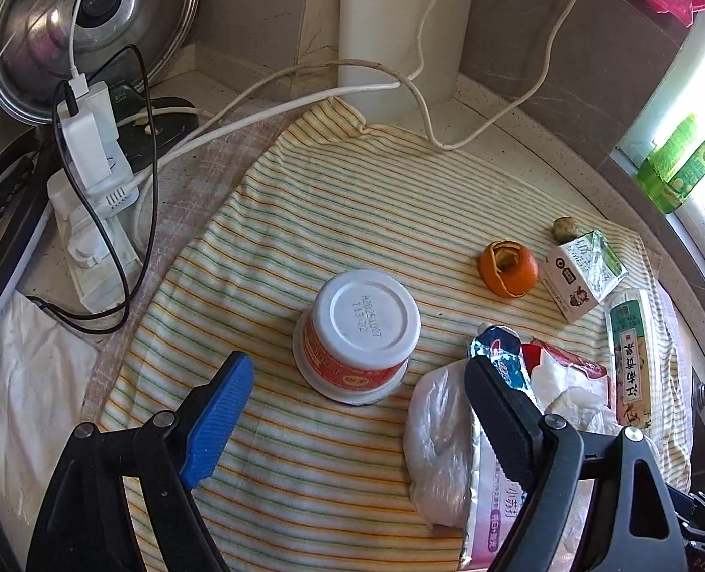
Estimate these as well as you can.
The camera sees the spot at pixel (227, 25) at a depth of 10 inches.
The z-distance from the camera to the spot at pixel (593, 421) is 5 inches.
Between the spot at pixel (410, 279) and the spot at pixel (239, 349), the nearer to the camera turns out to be the spot at pixel (239, 349).
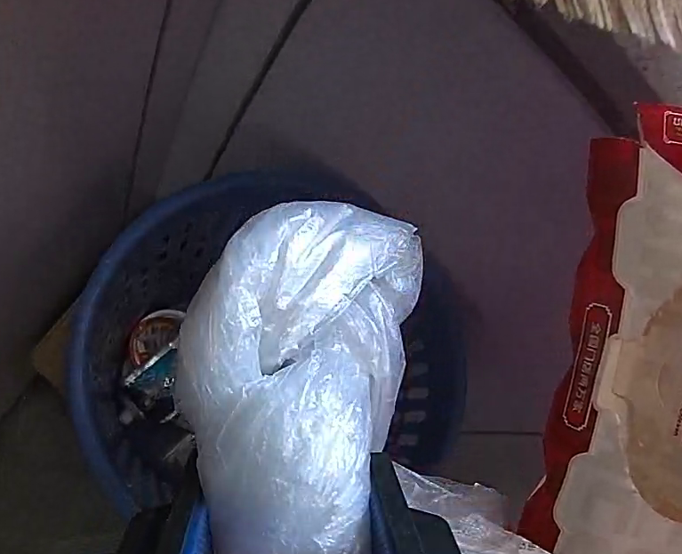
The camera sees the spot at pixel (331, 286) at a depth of 5 inches.
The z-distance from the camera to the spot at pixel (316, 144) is 13 inches.
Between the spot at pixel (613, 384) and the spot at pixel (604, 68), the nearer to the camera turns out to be the spot at pixel (613, 384).
